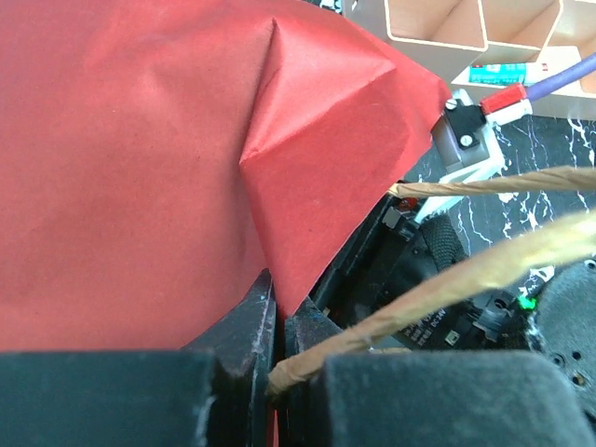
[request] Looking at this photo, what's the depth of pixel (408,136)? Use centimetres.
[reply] Around 14.9 cm.
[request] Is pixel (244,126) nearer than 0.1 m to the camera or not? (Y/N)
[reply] N
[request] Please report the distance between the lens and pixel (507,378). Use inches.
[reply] Around 1.3 in.
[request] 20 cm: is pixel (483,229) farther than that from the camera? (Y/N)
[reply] Y
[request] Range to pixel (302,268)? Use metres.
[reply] The camera is 0.118 m from pixel (302,268).
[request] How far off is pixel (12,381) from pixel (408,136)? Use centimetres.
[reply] ~14.1 cm
